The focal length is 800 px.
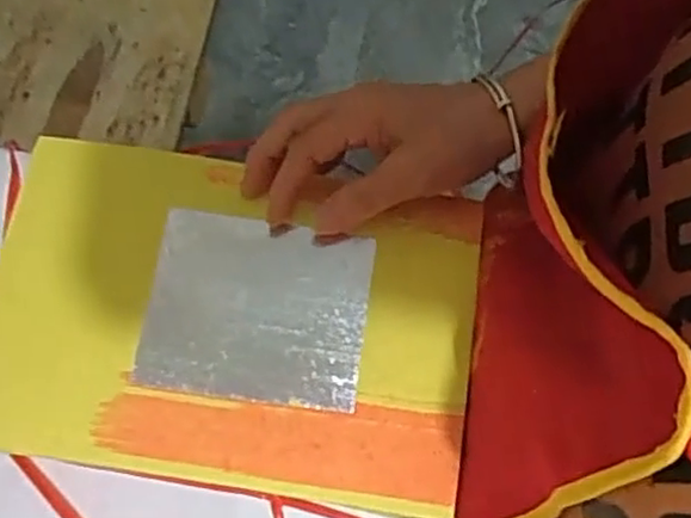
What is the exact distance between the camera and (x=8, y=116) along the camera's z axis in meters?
1.410

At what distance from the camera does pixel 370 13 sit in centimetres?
156.7

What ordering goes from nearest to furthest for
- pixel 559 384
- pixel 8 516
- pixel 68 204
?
1. pixel 559 384
2. pixel 68 204
3. pixel 8 516

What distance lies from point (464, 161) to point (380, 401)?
11.7 cm

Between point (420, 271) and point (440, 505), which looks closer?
point (440, 505)

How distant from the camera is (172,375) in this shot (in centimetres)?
37.4

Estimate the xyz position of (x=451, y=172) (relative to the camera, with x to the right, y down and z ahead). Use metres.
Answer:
(0.049, -0.040, 0.372)

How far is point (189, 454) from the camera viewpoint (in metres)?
0.365

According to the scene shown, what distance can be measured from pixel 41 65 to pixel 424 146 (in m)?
1.230

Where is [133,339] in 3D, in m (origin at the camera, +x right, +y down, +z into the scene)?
(-0.100, 0.038, 0.378)

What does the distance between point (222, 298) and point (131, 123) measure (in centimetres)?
107.4

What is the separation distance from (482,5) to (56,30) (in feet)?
2.635

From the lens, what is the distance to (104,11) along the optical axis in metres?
1.468

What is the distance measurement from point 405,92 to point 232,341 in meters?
0.146

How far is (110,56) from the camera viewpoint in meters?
1.445

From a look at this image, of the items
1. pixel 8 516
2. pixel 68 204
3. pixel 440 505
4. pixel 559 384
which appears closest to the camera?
pixel 559 384

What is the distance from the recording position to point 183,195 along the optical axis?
0.403 meters

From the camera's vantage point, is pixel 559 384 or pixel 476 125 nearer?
pixel 559 384

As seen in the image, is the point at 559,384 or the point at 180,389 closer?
the point at 559,384

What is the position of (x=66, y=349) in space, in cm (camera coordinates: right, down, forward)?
(-13.0, 4.2, 37.5)

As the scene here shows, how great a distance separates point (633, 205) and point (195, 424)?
0.222 metres

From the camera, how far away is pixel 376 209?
0.381 metres

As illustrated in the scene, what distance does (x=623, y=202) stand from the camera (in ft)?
0.807
